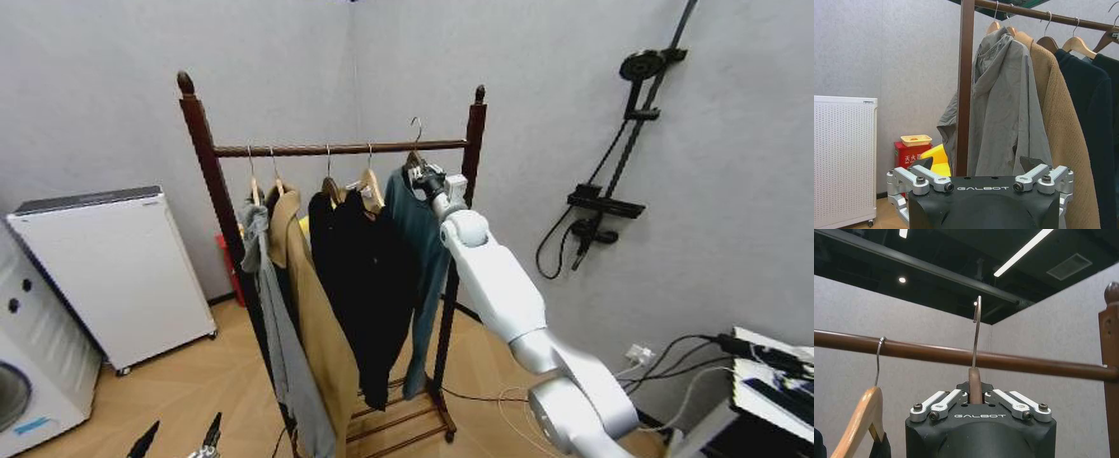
How far is pixel (944, 119) from where the picture was taken? Answer: I'd estimate 74.7 centimeters.
Distance of the grey hooded jacket at (1003, 110) from the lens? Answer: Its depth is about 47.5 centimeters.
camera to the tan coat at (1062, 143) distance pls Answer: The camera is 39.2 centimeters from the tan coat at (1062, 143).
Does the camera see pixel (816, 130) from a shorter distance than pixel (854, 68)? Answer: yes
